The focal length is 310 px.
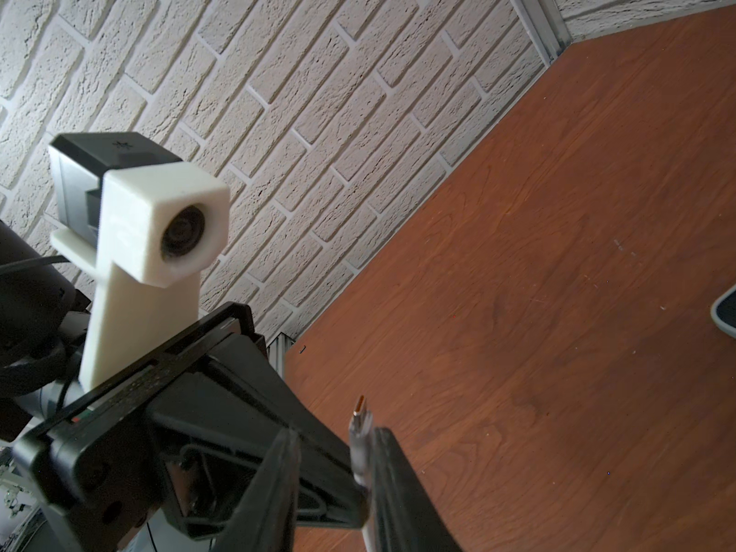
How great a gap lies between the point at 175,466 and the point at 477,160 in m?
0.540

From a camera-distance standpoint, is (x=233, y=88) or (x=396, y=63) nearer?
(x=233, y=88)

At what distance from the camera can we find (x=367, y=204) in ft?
1.963

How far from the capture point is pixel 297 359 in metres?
0.576

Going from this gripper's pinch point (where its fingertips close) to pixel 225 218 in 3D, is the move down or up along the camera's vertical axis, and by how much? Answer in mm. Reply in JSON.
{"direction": "up", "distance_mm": 69}

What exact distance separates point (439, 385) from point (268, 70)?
0.484m

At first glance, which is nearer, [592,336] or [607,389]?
[607,389]

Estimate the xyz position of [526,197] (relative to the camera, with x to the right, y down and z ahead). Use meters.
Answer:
(0.192, -0.090, 0.401)

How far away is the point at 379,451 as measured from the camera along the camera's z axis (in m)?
0.083

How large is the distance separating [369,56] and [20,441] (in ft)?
1.854

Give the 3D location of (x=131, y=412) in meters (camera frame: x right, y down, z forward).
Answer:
(-0.081, 0.043, 0.098)

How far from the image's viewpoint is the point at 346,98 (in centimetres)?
50.9

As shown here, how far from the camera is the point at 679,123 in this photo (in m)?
0.318

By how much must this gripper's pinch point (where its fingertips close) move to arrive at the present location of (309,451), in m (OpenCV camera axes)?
(-0.012, 0.008, 0.013)

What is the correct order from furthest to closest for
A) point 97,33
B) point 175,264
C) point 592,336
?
point 97,33 > point 592,336 > point 175,264

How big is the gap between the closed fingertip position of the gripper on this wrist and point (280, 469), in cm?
2.3

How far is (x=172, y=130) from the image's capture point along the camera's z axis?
0.465 metres

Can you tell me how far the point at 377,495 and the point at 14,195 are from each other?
70.8 centimetres

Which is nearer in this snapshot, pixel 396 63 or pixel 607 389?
pixel 607 389

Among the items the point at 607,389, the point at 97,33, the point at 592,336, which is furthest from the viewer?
the point at 97,33

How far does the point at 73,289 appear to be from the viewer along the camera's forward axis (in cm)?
15.0

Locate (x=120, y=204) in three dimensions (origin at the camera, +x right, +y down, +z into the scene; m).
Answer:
(-0.072, -0.019, 0.083)

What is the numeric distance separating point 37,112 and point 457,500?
704mm

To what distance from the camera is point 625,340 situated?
0.247 metres

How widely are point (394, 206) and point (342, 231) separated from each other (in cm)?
11.3

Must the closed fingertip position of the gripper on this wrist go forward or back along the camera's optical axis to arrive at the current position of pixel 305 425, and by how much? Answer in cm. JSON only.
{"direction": "forward", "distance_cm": 1.8}

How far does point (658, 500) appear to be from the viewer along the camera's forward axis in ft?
0.634
